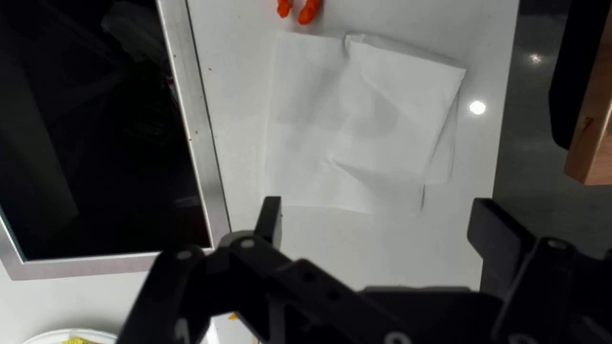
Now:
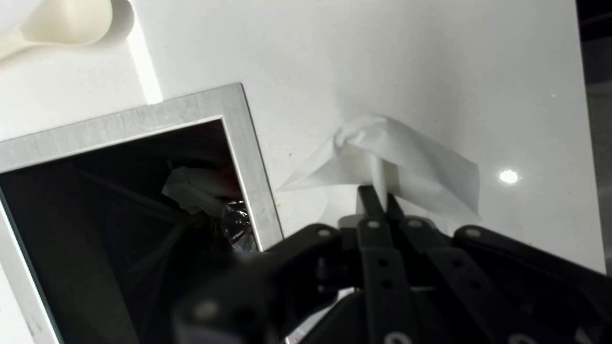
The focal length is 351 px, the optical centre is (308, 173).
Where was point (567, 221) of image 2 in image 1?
[481, 50]
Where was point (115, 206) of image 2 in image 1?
[42, 23]
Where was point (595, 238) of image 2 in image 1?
[503, 73]
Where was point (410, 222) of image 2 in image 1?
on the gripper
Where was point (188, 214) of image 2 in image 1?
[133, 61]
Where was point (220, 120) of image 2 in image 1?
out of view
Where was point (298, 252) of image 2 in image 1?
on the gripper
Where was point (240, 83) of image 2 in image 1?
out of view
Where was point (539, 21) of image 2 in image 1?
out of view
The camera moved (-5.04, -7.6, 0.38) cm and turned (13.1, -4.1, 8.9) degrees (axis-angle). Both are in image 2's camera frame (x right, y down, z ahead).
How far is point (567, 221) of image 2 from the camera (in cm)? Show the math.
Match in image 1: (481, 50)
Lens distortion: small
Without the rotation = (481, 50) rotated by (-13.1, 4.1, -8.9) degrees = (487, 106)
Parallax in y = 106 - 221 = -115 px
Pixels from centre = 106 - 173 = -67 px
Depth = (focal length * move down - pixels from centre * move ahead) / parallax = (351 * (-7.6) - (-67) * 0.38) / (-115) = (-2667.6 - (-25.46)) / (-115) = -2642.14 / (-115) = 23.0 cm
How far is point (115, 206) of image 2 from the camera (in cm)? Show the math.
Match in image 1: (42, 23)
Lens distortion: small
Without the rotation = (42, 23) rotated by (-13.1, 4.1, -8.9) degrees = (80, 151)
Parallax in y = 151 - 206 = -55 px
Pixels from centre = 151 - 173 = -22 px
Depth = (focal length * move down - pixels from centre * move ahead) / parallax = (351 * (-7.6) - (-22) * 0.38) / (-55) = (-2667.6 - (-8.36)) / (-55) = -2659.24 / (-55) = 48.3 cm
